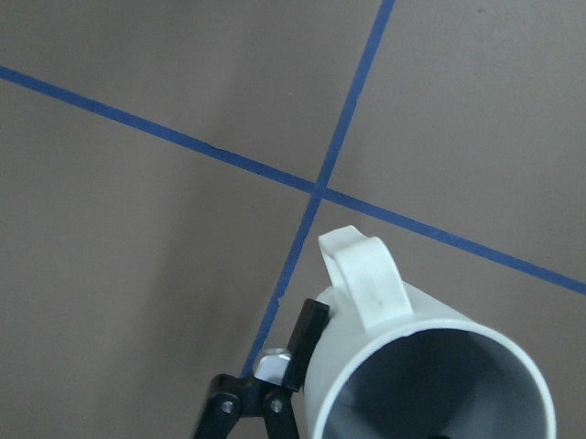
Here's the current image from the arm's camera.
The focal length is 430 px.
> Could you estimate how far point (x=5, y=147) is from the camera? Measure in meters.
The camera is 0.357 meters from point (x=5, y=147).
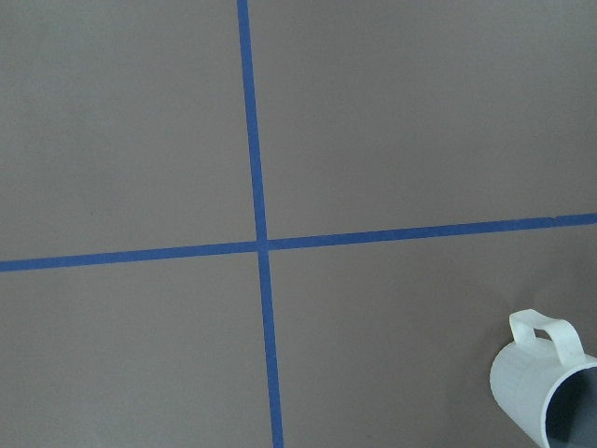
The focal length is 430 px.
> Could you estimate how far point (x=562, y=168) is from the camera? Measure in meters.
The camera is 0.393 meters from point (x=562, y=168).
